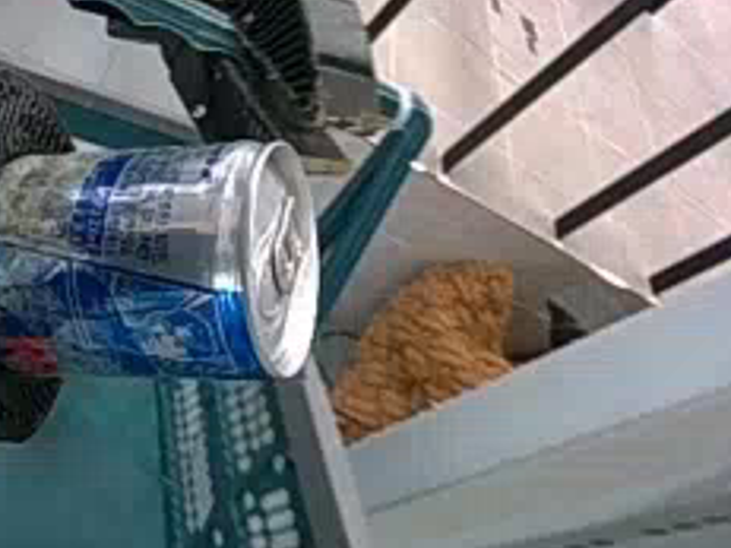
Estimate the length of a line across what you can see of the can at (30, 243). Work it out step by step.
True size ≈ 4.8 cm
Edge pixels: (30, 156), (30, 372)
Size in the image = 372 − 156 = 216 px
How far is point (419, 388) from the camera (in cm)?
113.8
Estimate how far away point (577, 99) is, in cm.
165.9
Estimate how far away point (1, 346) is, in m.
0.15
